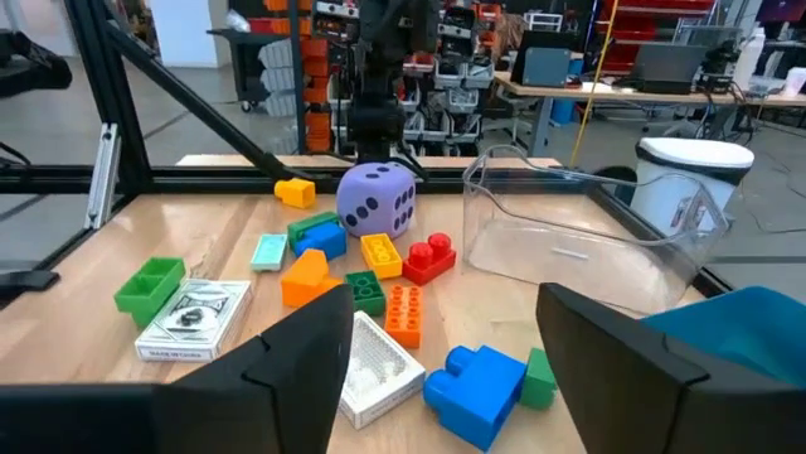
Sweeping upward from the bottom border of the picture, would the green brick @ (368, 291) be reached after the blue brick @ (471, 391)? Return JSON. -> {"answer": "yes"}
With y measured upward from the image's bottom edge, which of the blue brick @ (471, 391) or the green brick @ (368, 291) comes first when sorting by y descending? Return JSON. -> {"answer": "the green brick"}
